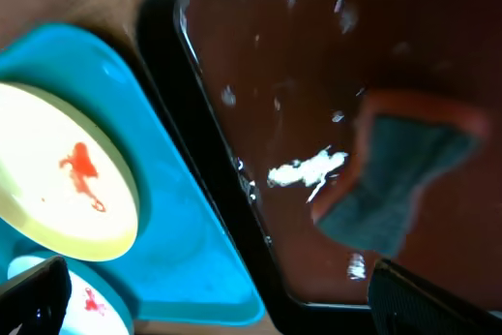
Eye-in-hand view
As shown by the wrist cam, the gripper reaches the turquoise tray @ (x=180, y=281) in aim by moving down.
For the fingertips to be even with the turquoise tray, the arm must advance 6.5 inches.
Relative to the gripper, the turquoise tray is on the left.
